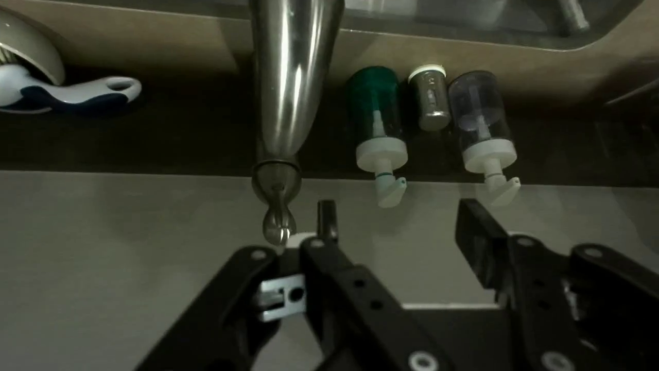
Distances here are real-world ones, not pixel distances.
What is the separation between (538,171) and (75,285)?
2.048ft

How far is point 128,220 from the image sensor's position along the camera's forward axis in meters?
0.444

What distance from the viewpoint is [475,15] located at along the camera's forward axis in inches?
18.00

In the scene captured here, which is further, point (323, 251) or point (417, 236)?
point (417, 236)

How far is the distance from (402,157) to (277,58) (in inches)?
10.31

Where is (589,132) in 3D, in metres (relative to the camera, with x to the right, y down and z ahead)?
(0.413, -0.086, 0.606)

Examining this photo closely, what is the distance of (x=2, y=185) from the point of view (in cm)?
43.2

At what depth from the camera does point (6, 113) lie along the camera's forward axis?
442mm

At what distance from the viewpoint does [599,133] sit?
23.98 inches

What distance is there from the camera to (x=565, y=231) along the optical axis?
547 mm

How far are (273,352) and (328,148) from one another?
26.0 centimetres

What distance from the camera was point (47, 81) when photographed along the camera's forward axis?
15.58 inches

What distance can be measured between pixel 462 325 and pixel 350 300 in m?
0.027

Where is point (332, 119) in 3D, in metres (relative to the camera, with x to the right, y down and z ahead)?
(0.001, -0.091, 0.515)

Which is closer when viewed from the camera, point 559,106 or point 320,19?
point 320,19

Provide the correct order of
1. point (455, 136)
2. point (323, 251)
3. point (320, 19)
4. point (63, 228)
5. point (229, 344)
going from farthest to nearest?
point (455, 136), point (63, 228), point (320, 19), point (323, 251), point (229, 344)

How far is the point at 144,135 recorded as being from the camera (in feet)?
1.549

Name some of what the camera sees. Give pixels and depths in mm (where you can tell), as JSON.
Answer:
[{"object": "green-filled pump bottle", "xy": [373, 89], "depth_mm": 463}, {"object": "metal cylinder", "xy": [432, 100], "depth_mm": 448}, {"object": "clear pump bottle", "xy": [476, 111]}]
